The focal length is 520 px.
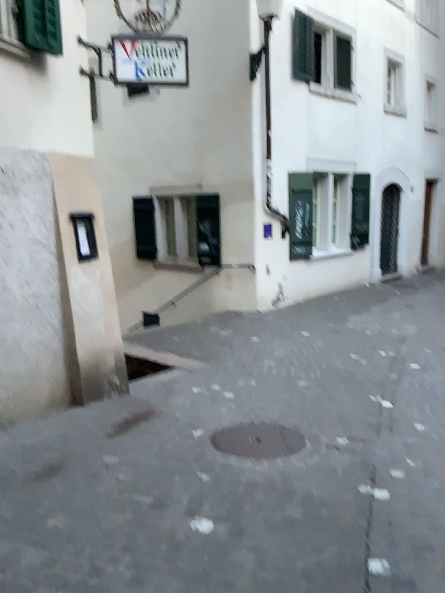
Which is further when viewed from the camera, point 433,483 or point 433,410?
point 433,410

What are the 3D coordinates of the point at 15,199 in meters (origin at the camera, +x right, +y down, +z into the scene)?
(-1.55, -0.72, 3.88)

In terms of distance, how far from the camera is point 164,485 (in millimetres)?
3077

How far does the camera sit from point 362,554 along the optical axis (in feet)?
7.98

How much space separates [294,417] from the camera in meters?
4.46

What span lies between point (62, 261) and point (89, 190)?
0.85 meters

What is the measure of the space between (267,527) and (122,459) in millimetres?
1208

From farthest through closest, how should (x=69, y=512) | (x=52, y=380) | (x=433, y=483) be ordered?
(x=52, y=380) > (x=433, y=483) > (x=69, y=512)

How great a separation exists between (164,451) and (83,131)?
3076 millimetres

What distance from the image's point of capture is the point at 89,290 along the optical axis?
484 centimetres

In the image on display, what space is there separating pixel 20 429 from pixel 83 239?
5.90 ft

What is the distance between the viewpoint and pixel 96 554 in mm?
2316

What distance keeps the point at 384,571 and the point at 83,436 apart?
2307 mm

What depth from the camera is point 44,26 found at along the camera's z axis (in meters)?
3.95

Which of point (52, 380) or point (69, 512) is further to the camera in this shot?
point (52, 380)

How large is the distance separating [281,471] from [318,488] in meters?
0.30

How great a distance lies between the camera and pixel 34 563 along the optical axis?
224 centimetres

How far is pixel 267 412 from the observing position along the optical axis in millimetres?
4597

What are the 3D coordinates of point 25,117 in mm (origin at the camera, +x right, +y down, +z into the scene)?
(-1508, -1373, 3966)

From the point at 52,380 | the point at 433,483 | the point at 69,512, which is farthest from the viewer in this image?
the point at 52,380

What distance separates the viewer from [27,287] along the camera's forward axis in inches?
159

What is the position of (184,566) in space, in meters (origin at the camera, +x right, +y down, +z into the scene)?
(-0.17, 1.16, 2.25)
